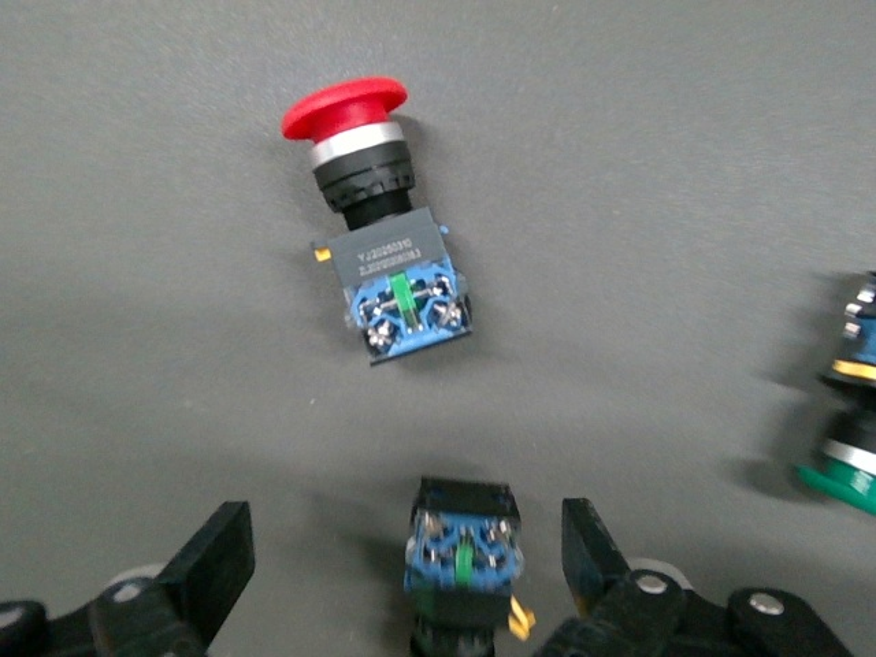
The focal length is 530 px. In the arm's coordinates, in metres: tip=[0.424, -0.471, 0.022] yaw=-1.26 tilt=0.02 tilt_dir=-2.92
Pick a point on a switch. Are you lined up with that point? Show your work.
Switch: at (464, 555)
Where the gripper would land: (410, 526)
Offset right in the picture ≈ 0.018 m
Offset up in the picture ≈ -0.007 m
Picture right, in the arm's axes = (cos(yaw), sin(yaw)) = (cos(-1.26), sin(-1.26)) = (0.306, -0.952)
Picture up, in the arm's axes = (-sin(yaw), cos(yaw)) = (0.952, 0.306)
Move = offset right * picture right + offset up * picture up = 0.018 * (0.306, -0.952) + (-0.007) * (0.952, 0.306) = (-0.001, -0.019) m
New position = tip + move = (0.424, -0.471) + (-0.001, -0.019) = (0.423, -0.490) m
Length of the move = sqrt((-0.001)^2 + (-0.019)^2) = 0.019 m
Lined up (within 0.02 m)? 0.019 < 0.02, so yes
